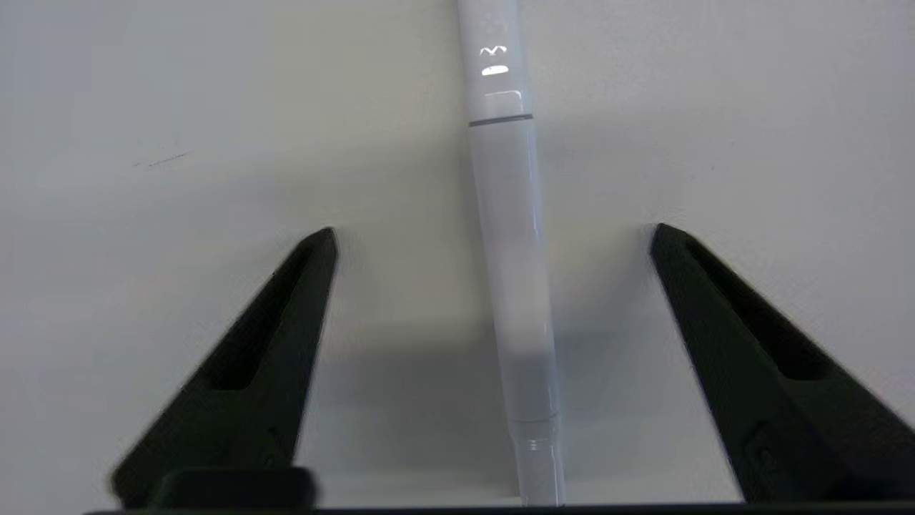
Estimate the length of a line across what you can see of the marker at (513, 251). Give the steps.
Actual size ≈ 1.7 cm
Edges: (484, 254), (545, 249)
Apparent size = √((545 - 484)² + (254 - 249)²) = 61 px
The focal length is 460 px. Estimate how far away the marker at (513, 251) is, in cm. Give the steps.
Depth = focal length × actual size / apparent size = 460 × 1.7 / 61 = 12.8 cm
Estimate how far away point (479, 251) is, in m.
0.129
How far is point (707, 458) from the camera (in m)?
0.141
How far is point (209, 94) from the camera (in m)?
0.121
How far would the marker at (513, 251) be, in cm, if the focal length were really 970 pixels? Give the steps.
Depth = focal length × actual size / apparent size = 970 × 1.7 / 61 = 27.0 cm
